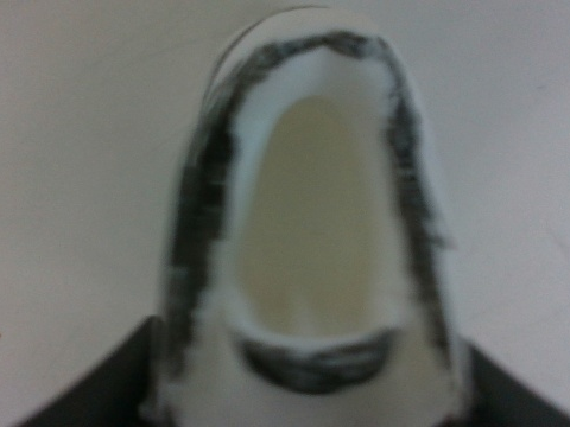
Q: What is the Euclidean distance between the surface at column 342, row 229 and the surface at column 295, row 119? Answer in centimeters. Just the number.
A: 3.0
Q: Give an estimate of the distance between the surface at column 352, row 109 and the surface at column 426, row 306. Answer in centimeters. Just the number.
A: 5.4
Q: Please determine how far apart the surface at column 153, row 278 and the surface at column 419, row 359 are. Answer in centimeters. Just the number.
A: 6.9
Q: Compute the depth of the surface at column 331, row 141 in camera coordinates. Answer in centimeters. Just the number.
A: 13.4
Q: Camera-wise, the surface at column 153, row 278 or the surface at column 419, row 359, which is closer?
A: surface at column 419, row 359
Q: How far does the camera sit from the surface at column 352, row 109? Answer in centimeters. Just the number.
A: 13.3
